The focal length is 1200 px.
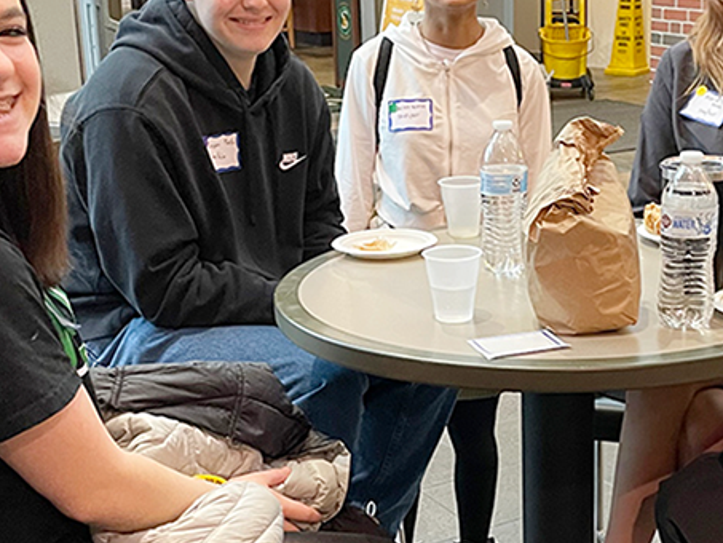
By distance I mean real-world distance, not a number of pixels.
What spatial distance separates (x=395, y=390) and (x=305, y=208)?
1.48 ft

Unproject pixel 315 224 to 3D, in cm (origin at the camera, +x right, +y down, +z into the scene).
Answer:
(-10, -10, 258)

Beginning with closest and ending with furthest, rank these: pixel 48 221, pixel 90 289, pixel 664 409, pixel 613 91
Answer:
pixel 48 221, pixel 664 409, pixel 90 289, pixel 613 91

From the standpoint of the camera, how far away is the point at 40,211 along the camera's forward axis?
162 centimetres

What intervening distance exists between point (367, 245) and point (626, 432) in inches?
21.8

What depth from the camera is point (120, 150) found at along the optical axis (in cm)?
218

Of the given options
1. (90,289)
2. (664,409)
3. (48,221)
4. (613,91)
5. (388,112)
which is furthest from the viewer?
(613,91)

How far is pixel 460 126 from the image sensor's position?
2759mm

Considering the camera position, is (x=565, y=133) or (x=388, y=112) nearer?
(x=565, y=133)

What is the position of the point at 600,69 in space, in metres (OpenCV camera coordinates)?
(2.16, -1.83, 10.74)

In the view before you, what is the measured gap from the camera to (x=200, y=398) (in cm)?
171

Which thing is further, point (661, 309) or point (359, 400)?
point (359, 400)

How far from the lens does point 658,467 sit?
2.02m

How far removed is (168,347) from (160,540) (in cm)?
85

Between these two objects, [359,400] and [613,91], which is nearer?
[359,400]

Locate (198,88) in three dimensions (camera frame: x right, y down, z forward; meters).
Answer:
(-0.30, -0.34, 2.31)

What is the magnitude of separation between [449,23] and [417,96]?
0.18 m

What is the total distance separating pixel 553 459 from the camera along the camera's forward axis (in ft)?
5.82

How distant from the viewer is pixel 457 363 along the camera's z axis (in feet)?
4.87

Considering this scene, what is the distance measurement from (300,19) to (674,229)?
10850 mm

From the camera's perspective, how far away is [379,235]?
7.03 ft

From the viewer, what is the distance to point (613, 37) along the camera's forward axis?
10.6 meters

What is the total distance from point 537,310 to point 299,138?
1013 mm
